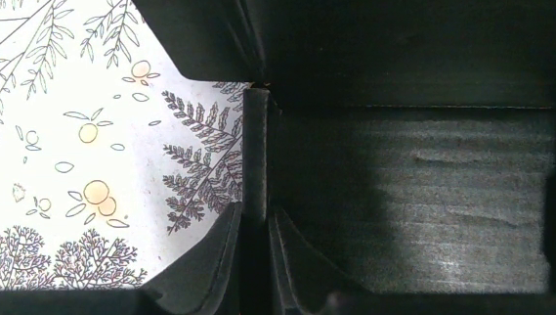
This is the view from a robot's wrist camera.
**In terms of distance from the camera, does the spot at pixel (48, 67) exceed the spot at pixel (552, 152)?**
Yes

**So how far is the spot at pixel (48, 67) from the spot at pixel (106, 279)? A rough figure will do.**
90 mm

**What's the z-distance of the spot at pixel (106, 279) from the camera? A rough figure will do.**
165 mm

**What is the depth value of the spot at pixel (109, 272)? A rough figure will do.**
164 mm

